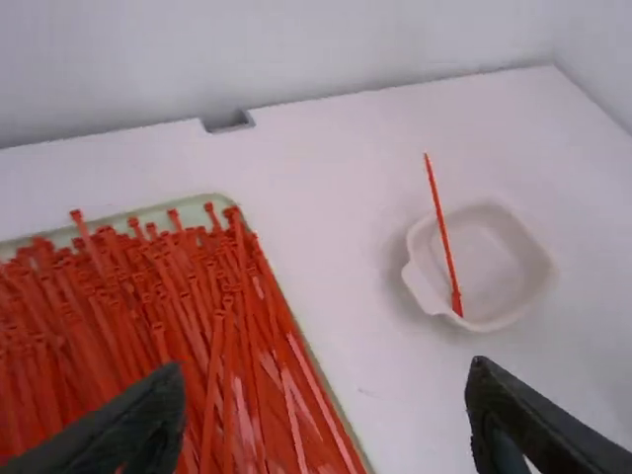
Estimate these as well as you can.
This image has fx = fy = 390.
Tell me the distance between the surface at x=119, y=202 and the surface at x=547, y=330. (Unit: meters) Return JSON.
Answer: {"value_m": 0.506}
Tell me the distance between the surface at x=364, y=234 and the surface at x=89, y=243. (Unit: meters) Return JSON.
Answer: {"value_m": 0.285}
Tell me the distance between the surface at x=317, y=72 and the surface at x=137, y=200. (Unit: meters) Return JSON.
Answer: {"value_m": 0.314}
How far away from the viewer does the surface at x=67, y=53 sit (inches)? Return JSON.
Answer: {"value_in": 14.4}
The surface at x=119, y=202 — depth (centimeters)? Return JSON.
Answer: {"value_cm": 39.1}
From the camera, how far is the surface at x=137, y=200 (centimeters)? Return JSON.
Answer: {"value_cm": 39.9}
